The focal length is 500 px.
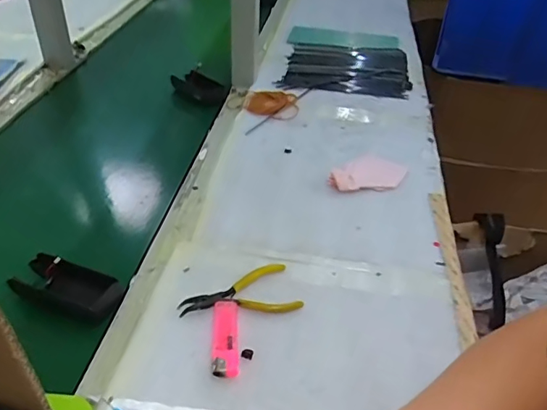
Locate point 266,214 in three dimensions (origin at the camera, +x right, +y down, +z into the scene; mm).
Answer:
(-8, 11, 586)

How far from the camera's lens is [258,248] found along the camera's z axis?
21.44 inches

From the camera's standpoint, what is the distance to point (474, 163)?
123.5cm

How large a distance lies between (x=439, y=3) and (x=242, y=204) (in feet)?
5.761

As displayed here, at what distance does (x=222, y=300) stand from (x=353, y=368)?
0.138m

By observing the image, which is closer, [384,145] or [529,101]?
[384,145]

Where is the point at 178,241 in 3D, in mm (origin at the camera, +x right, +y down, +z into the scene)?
(-105, 41, 551)

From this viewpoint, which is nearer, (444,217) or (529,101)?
(444,217)

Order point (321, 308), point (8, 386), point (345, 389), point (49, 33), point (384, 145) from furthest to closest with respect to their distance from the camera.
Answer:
point (49, 33), point (384, 145), point (321, 308), point (345, 389), point (8, 386)

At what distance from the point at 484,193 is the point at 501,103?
1.017 ft

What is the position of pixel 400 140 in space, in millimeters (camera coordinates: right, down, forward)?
(184, -92, 731)

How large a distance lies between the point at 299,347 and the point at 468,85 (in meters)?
0.870

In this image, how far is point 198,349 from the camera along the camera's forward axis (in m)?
0.433

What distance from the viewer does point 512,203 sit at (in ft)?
4.604

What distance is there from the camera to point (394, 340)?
45.6cm

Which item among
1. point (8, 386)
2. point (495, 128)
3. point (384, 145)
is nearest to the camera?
point (8, 386)

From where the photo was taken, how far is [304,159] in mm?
695

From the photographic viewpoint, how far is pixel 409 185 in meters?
0.652

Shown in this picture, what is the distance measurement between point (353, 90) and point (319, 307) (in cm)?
49.8

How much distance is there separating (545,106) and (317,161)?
69.2 centimetres

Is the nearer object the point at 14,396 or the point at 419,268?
the point at 14,396

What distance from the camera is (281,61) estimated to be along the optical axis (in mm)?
926

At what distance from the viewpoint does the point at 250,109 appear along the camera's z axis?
2.618ft
